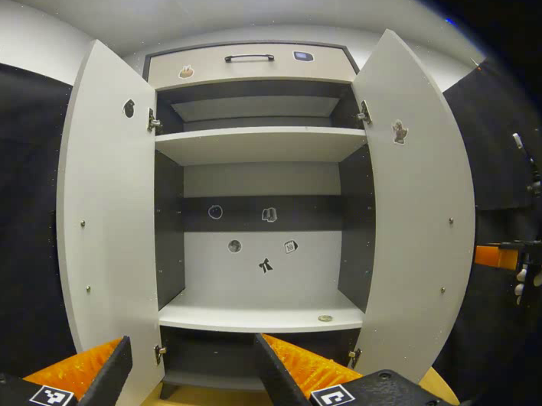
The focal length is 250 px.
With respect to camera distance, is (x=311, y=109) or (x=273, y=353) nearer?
(x=273, y=353)

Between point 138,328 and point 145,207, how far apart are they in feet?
0.886

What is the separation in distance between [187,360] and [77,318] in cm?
46.0

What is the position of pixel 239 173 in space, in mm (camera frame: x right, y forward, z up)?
(-95, 750, 102)

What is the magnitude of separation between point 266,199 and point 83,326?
24.23 inches

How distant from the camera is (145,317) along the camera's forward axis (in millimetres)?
378

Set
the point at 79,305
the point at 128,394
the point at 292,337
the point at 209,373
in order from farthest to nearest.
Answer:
the point at 292,337
the point at 209,373
the point at 128,394
the point at 79,305

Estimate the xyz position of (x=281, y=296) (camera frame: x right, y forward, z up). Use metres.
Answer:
(0.044, 0.677, -0.306)

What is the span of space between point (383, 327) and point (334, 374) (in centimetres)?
38.3

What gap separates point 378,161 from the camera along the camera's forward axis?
18.67 inches

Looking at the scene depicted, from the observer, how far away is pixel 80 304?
8.17 inches

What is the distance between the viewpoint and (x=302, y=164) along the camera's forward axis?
0.770m

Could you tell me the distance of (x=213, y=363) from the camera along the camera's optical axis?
515 mm

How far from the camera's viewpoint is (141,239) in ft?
1.308

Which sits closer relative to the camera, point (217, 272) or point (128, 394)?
point (128, 394)

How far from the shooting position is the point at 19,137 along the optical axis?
547 mm

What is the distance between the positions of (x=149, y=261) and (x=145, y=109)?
0.368 metres

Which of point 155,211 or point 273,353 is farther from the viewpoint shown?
point 155,211

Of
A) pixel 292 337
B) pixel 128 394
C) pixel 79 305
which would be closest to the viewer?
pixel 79 305

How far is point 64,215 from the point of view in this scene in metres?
0.205

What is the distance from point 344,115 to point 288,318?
0.602m

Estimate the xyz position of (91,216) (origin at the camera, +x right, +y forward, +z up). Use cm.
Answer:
(-23.3, 25.8, -1.5)

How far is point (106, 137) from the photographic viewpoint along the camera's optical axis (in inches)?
11.70
